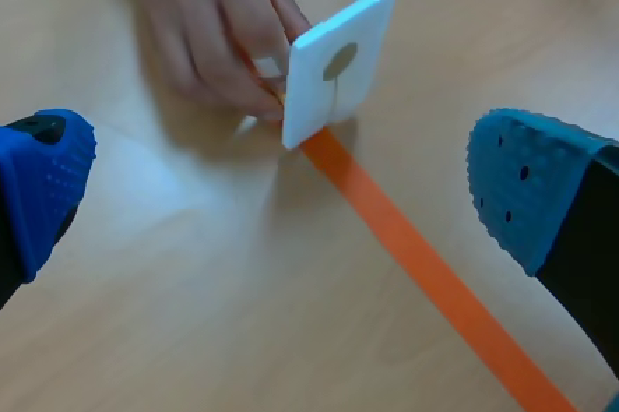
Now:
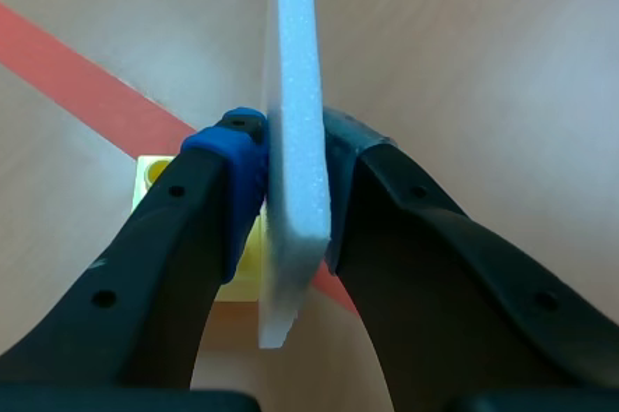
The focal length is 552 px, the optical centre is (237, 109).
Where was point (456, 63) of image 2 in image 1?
[430, 83]
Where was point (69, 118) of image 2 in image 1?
hidden
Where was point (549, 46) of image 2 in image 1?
[486, 91]
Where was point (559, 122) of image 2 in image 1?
[472, 130]
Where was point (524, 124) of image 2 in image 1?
[453, 125]
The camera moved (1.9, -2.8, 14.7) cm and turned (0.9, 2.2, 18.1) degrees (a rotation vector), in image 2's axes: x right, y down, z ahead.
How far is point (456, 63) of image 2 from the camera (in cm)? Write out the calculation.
In image 1: (430, 83)
Lens distortion: small
With the camera's turn undone = (430, 83) rotated by (-0.9, -2.2, -18.1) degrees = (391, 37)
Disparity in x = 391 - 456 = -65 px
Pixels from centre = 391 - 237 = 154 px
Depth = (focal length * move right - pixels from centre * move ahead) / disparity = (552 * 1.9 - 154 * 14.7) / (-65) = (1048.8 - 2263.8) / (-65) = -1215 / (-65) = 18.7 cm
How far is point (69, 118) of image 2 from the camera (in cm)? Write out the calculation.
In image 1: hidden, so can't triangulate
Estimated depth: about 17.9 cm
